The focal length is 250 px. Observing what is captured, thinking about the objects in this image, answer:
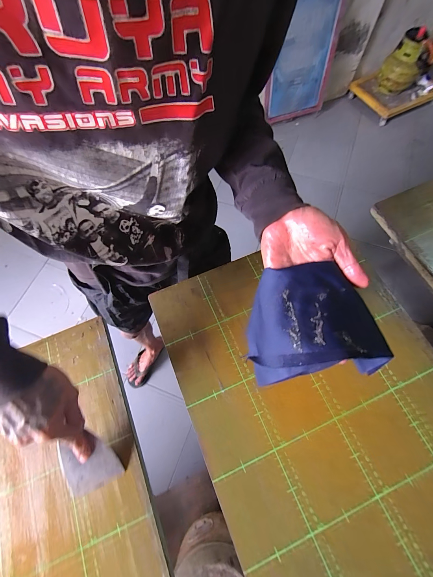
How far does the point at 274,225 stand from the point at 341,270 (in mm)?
95

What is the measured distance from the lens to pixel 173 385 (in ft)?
3.677

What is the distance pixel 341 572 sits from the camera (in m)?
0.305

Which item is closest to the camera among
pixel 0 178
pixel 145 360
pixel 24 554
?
pixel 0 178

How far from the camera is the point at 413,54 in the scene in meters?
1.453

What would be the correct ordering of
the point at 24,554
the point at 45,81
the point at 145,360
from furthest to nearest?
the point at 145,360 → the point at 24,554 → the point at 45,81

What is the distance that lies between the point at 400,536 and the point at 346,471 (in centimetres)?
8.7

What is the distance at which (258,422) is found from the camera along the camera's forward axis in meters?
0.373

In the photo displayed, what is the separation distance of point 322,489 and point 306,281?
28.8cm

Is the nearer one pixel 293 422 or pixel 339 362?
pixel 339 362

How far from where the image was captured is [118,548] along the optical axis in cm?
32.1

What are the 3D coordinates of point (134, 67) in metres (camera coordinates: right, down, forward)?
(-0.057, -0.156, 0.175)

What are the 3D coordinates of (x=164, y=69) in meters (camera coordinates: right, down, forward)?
(-0.039, -0.165, 0.187)

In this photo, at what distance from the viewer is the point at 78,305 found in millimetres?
1432

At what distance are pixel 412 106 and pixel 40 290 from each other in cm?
267.2

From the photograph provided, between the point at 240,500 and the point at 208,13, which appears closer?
the point at 208,13

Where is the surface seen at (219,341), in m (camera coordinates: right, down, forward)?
(0.005, 0.090, 0.419)

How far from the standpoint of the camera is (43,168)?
0.232 m

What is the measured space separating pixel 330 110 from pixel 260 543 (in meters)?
2.377

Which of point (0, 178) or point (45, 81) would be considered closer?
point (45, 81)

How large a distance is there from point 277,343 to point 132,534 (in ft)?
1.053

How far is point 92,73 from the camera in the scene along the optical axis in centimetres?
16.8

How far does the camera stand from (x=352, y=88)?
173.2 cm
